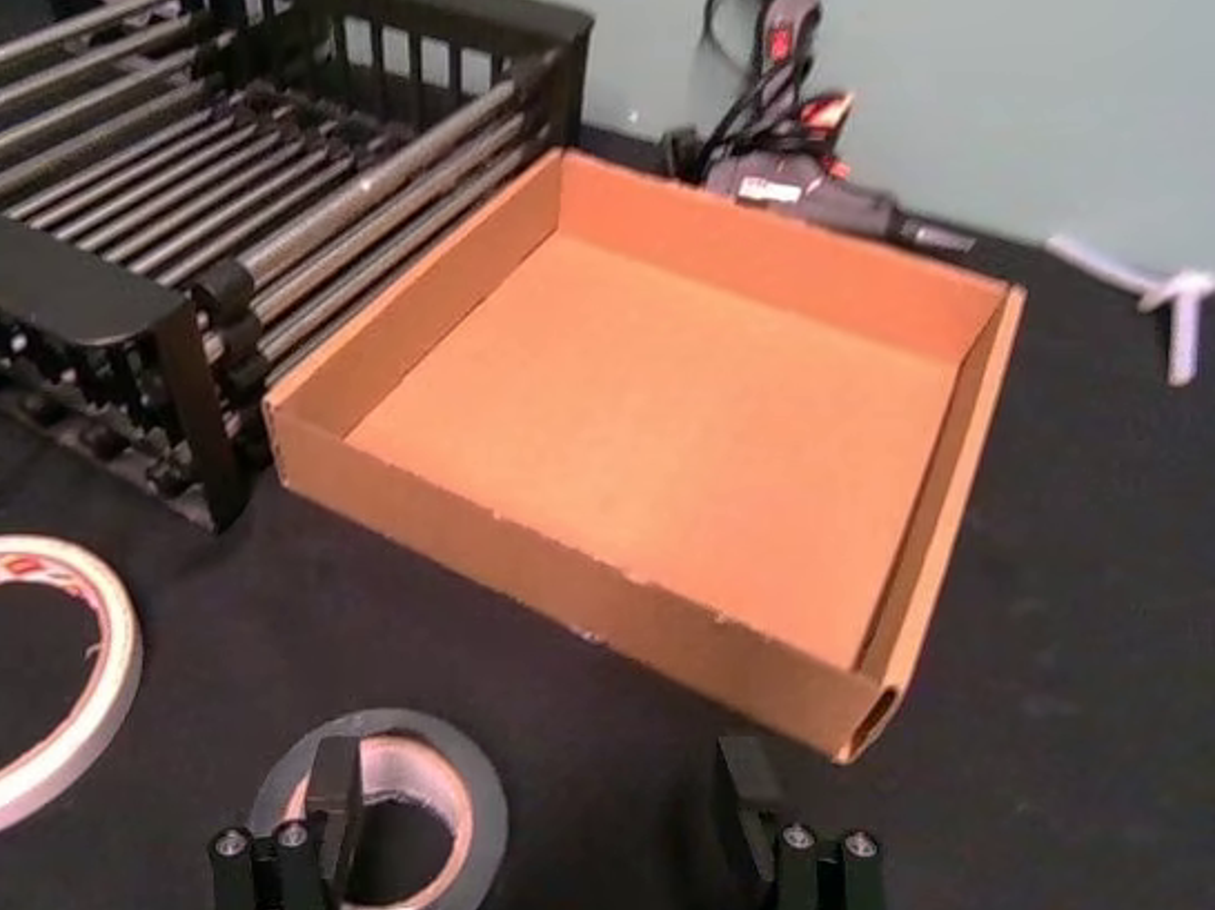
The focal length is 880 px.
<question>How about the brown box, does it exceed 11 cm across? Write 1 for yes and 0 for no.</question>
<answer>1</answer>
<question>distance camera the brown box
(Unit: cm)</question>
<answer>~33.2 cm.</answer>
